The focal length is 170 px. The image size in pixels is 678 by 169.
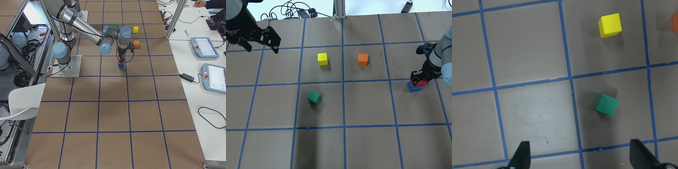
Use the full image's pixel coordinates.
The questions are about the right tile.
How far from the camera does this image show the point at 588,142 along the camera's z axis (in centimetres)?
53.6

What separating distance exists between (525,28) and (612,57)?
10.81 inches

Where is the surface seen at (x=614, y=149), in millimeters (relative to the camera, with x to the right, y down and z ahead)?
(152, 213, 540)

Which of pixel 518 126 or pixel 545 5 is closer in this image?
pixel 545 5

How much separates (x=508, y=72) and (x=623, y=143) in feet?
1.426

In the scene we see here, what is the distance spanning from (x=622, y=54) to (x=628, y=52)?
19 millimetres

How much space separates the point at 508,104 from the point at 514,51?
0.167 metres

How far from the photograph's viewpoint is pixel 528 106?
0.520 m

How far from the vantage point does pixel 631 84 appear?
0.512m

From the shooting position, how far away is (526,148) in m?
0.126

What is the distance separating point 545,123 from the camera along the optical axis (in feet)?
1.730

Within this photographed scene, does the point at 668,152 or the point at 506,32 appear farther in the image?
the point at 668,152

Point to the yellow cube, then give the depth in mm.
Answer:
[609, 25], 446 mm

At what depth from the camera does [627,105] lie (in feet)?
1.710

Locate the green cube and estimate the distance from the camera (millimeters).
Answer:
(606,104), 464 millimeters

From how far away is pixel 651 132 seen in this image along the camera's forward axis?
53.2cm

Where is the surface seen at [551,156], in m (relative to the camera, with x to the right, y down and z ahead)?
(-0.054, 0.238, 0.539)

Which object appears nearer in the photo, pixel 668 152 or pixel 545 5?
pixel 545 5

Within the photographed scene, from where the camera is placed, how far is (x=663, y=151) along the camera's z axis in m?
0.541
